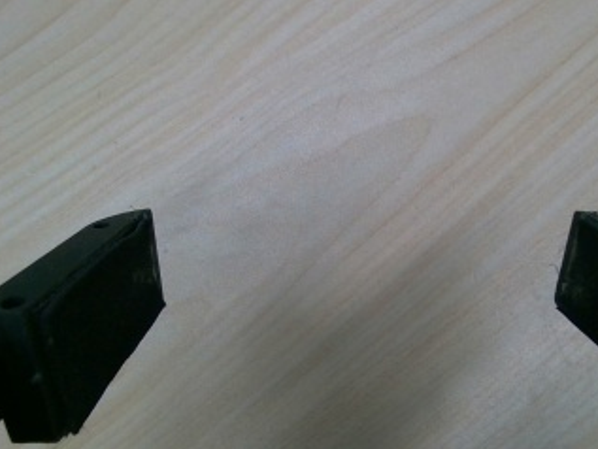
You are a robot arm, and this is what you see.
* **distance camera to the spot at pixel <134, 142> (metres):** 0.15
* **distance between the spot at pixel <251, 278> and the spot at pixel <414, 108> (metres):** 0.08
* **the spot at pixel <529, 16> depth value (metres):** 0.14
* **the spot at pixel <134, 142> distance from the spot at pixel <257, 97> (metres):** 0.05
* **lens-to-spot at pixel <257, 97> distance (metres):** 0.15
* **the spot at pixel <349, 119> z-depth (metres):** 0.14
